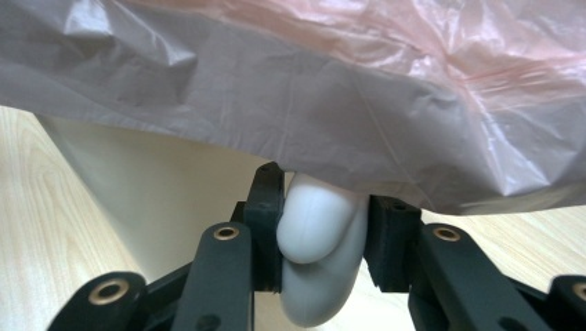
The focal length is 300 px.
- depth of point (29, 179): 32.0 centimeters
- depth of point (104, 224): 29.2 centimeters
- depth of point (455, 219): 34.2 centimeters
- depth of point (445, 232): 7.1 centimeters
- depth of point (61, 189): 31.5 centimeters
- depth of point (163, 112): 5.8 centimeters
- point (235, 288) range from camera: 5.1 centimeters
